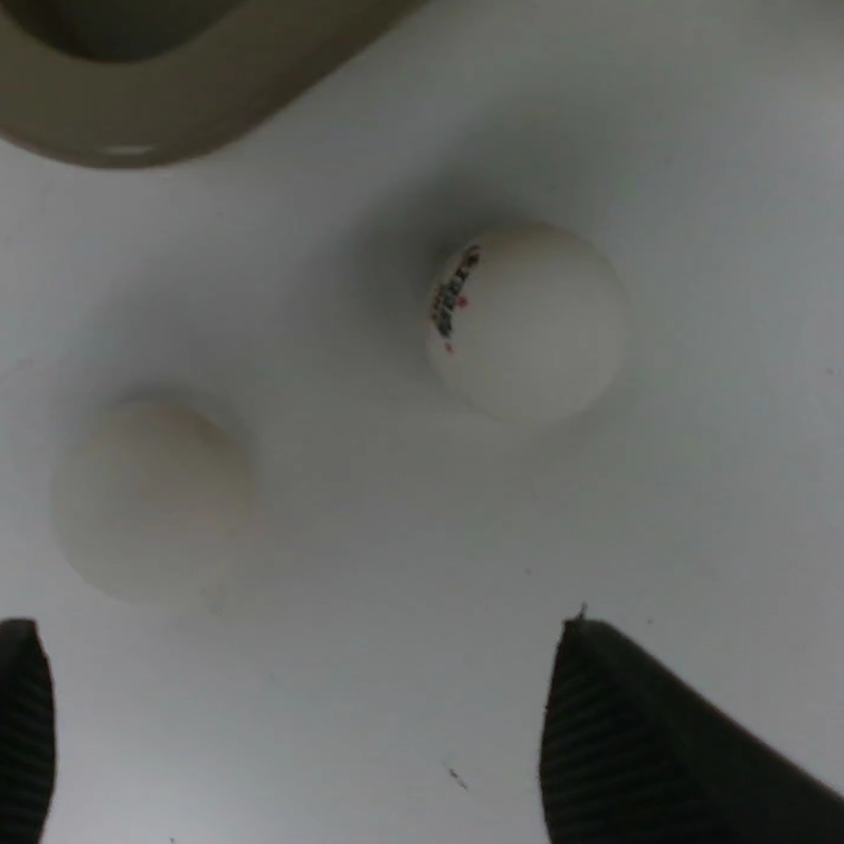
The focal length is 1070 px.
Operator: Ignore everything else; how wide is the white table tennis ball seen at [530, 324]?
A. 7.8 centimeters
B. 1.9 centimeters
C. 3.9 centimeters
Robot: C
